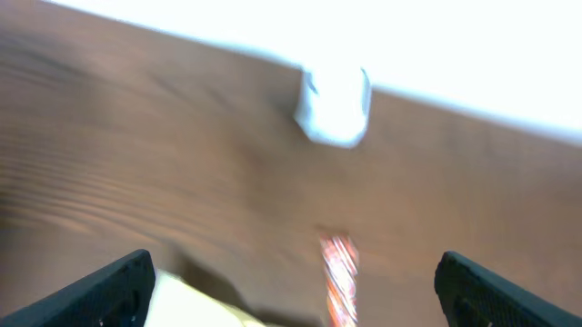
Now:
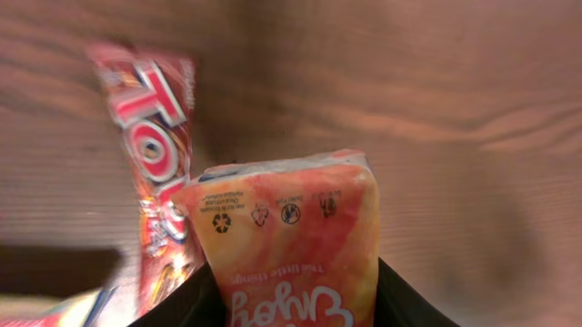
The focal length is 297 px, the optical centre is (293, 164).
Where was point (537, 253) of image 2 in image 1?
out of view
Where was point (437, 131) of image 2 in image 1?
[455, 249]
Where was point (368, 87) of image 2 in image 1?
[414, 228]
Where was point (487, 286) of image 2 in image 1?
out of view
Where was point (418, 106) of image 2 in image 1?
[442, 236]
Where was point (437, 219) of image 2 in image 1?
hidden
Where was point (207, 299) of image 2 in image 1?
on the gripper
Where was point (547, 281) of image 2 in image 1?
out of view
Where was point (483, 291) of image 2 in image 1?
out of view
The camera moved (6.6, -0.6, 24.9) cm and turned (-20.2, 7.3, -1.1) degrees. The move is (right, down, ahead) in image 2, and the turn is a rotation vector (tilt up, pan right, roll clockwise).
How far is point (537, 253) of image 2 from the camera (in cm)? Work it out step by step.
Same point in image 1: out of view, so can't triangulate
Estimated depth ~ 29.1 cm
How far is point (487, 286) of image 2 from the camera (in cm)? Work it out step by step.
Same point in image 1: out of view, so can't triangulate
Estimated depth ~ 26.7 cm
